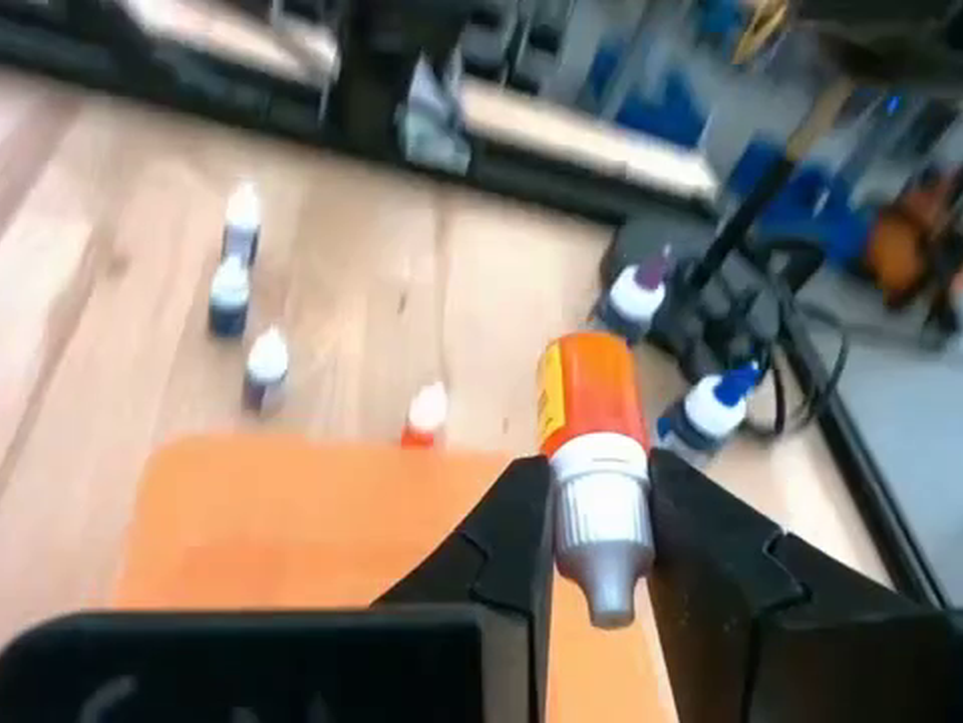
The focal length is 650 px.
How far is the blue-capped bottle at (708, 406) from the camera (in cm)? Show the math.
Physical size ≈ 2.8 cm
Endpoints: (692, 390), (734, 431)
Size in pixels = √((734 − 692)² + (431 − 390)²) = 59 px
Depth = focal length × physical size ÷ size in pixels = 650 × 2.8 ÷ 59 = 30.8 cm
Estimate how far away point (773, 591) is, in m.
0.061
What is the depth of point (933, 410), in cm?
234.2
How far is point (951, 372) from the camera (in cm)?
257.7
